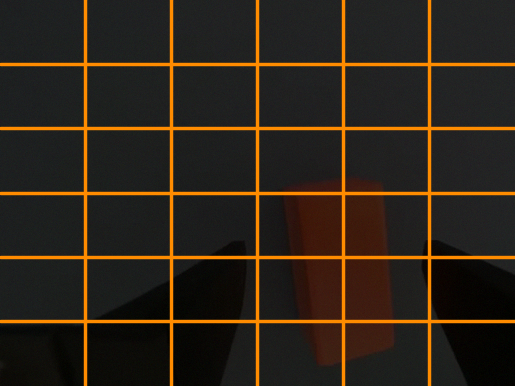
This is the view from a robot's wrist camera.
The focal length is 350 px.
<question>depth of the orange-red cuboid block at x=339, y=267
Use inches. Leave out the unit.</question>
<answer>4.6</answer>
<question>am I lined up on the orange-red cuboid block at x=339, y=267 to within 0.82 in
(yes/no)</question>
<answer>Yes</answer>
